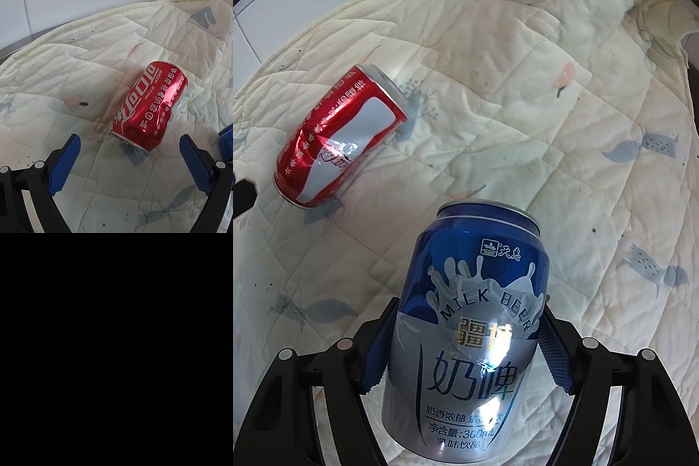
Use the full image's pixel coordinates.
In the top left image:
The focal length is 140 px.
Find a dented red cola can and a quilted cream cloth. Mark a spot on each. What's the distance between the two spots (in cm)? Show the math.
Dented red cola can: at (149, 108), depth: about 14.3 cm
Quilted cream cloth: at (61, 69), depth: about 16.0 cm
Offset in the image plane: about 11.7 cm
Depth offset = 16.0 - 14.3 = 1.7 cm
Total distance = sqrt(offset in the image plane^2 + depth offset^2) = sqrt(11.7^2 + 1.7^2) = 11.8 cm
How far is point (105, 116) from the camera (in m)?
0.19
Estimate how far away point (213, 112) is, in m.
0.23
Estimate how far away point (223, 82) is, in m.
0.27
